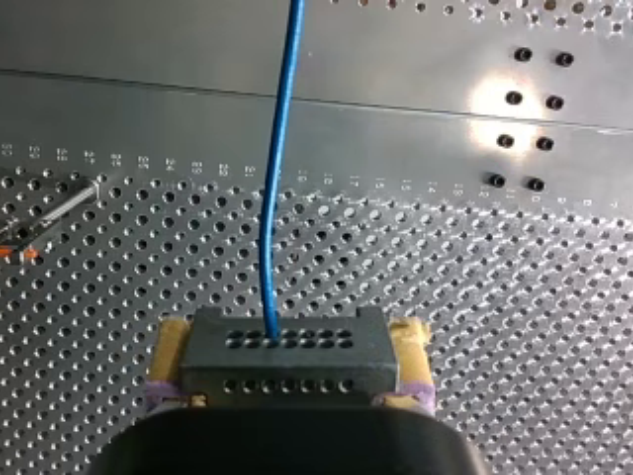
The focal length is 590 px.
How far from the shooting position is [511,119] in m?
0.451

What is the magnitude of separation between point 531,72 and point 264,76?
7.53 inches

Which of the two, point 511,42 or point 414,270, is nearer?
point 511,42

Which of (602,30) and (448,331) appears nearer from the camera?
(602,30)

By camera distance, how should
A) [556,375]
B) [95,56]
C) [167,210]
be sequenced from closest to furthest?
[95,56], [167,210], [556,375]

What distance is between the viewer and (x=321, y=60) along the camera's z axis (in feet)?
1.408

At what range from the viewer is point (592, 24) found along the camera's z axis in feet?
1.427

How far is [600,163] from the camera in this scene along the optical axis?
1.521ft

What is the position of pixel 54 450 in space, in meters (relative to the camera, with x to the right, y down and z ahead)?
(-0.228, 0.185, 0.505)

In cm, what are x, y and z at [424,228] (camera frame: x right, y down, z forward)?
(8.4, -0.7, 46.9)

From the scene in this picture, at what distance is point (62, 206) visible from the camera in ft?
1.269

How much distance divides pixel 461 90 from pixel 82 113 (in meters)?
0.276

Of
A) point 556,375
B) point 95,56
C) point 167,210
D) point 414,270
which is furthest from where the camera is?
point 556,375

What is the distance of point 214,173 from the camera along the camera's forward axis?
44.7cm

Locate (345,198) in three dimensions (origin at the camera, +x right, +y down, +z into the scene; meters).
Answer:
(0.022, -0.030, 0.459)

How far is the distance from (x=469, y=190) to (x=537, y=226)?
0.203 feet

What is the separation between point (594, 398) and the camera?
1.714ft

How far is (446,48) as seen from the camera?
17.03 inches

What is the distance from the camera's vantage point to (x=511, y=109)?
0.448 m

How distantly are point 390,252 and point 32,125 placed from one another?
0.935 feet

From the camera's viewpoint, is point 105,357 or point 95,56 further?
point 105,357

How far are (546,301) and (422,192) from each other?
5.51 inches

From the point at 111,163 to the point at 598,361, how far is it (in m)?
0.426
